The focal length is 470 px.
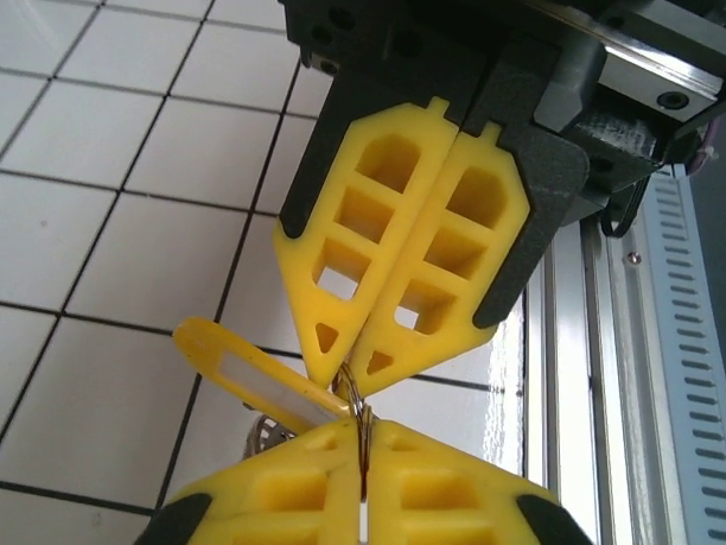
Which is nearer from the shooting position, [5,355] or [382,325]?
[382,325]

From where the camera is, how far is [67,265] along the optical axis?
312mm

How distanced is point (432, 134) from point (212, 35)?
1.356 ft

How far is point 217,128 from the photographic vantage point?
14.73 inches

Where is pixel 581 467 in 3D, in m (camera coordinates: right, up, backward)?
(0.128, -0.114, -0.274)

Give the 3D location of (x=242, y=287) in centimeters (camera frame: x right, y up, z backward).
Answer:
(-8.1, -1.0, -31.2)

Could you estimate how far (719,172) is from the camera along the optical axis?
38.4cm

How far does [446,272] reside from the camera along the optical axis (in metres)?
0.094

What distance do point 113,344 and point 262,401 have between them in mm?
230

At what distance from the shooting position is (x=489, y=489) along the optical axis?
2.58 inches

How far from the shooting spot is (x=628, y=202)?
342mm

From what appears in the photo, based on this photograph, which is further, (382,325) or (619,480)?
(619,480)

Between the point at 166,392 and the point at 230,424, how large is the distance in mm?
44

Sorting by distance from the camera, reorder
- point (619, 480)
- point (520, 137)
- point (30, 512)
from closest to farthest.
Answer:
point (520, 137)
point (30, 512)
point (619, 480)

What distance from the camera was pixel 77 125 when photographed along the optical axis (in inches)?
14.46

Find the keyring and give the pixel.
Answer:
(357, 401)

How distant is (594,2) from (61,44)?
0.468 metres

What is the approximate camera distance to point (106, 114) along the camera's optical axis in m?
0.374
